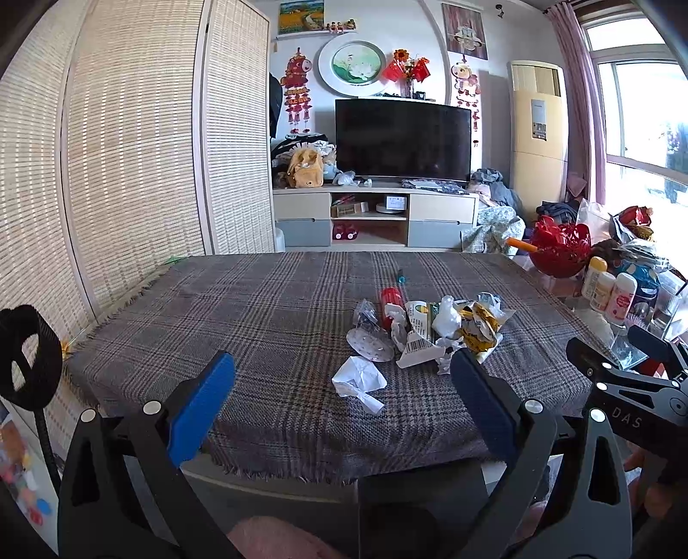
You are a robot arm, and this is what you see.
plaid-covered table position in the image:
(241, 327)
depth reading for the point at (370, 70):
165.8 cm.
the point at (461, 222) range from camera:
162.2 cm.
